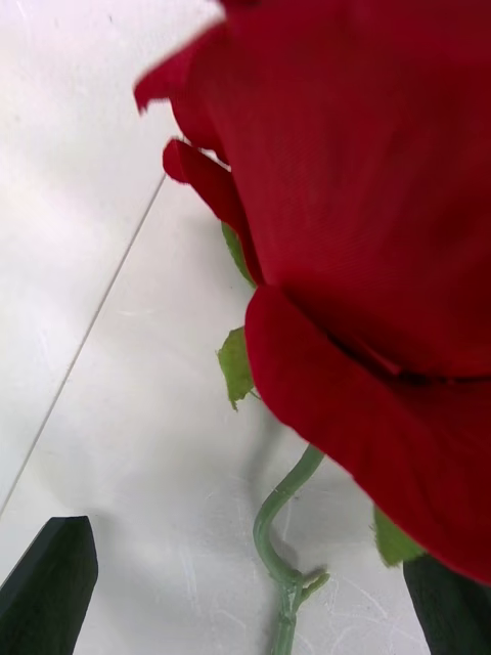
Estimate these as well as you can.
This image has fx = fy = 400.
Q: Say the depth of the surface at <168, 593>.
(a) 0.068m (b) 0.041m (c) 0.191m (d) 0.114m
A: d
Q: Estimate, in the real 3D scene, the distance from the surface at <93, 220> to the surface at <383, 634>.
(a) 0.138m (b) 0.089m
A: a
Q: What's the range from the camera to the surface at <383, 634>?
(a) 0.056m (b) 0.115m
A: b
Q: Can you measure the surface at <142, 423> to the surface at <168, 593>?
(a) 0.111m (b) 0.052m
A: b
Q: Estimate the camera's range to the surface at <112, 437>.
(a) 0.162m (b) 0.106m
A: b
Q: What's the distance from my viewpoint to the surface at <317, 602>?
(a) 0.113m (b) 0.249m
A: a
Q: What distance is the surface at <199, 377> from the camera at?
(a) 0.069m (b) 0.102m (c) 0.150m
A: b
